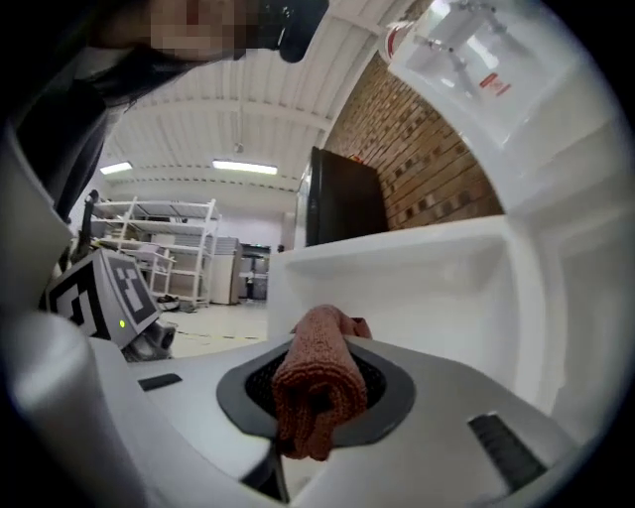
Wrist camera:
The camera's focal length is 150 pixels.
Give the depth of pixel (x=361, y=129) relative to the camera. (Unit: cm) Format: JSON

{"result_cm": 110.5}

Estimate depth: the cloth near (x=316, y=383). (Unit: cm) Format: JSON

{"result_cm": 4.8}

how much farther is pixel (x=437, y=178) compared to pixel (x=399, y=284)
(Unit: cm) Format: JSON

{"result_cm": 32.2}

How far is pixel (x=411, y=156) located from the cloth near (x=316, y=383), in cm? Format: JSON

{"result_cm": 88.7}

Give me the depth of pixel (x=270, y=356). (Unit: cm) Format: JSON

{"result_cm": 6.7}

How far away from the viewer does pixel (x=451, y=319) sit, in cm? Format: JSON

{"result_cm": 11.2}

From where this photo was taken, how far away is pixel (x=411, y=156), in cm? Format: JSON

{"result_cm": 59.1}

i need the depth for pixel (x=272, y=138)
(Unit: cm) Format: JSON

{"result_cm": 246.8}

